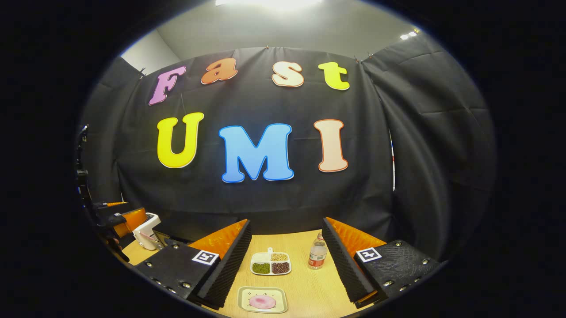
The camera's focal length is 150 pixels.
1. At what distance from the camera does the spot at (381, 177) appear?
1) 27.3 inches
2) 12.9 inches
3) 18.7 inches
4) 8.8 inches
1) 27.3 inches
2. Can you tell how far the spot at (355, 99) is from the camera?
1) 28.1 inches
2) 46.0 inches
1) 28.1 inches
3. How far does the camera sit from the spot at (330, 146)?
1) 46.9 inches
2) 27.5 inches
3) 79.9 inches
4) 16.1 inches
2) 27.5 inches
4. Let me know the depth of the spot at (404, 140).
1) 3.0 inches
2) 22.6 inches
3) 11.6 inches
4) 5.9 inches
2) 22.6 inches
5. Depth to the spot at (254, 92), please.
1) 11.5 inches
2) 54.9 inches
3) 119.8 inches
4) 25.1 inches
4) 25.1 inches
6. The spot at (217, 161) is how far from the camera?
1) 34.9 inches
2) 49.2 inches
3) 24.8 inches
3) 24.8 inches
